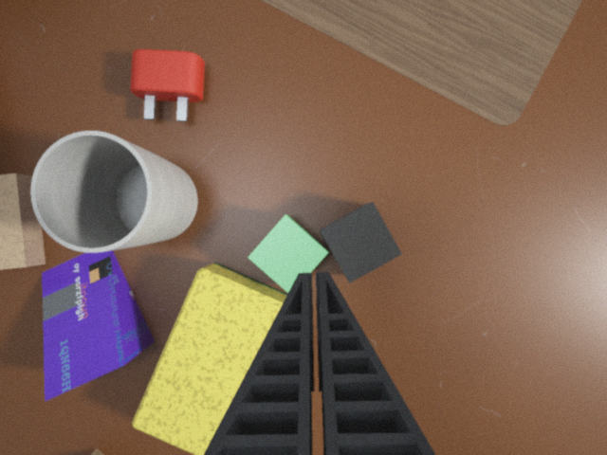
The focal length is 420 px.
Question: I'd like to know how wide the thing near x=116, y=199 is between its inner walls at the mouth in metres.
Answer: about 0.055m

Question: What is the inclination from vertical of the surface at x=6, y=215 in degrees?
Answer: about 90 deg

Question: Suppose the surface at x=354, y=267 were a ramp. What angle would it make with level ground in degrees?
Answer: about 0 deg

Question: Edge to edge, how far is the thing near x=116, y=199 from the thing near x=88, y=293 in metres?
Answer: about 0.017m

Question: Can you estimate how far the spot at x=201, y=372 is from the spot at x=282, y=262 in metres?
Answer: about 0.084m

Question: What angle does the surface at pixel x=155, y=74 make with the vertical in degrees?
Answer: about 90 deg

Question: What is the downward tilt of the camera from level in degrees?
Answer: about 89 deg

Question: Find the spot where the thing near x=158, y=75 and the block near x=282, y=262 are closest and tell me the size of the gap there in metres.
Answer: about 0.093m

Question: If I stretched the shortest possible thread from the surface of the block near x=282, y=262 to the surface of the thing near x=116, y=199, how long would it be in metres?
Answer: about 0.049m

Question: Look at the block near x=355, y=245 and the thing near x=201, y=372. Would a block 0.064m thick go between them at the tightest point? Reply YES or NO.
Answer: NO

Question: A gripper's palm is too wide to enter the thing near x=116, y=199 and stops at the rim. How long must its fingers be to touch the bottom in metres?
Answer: about 0.083m

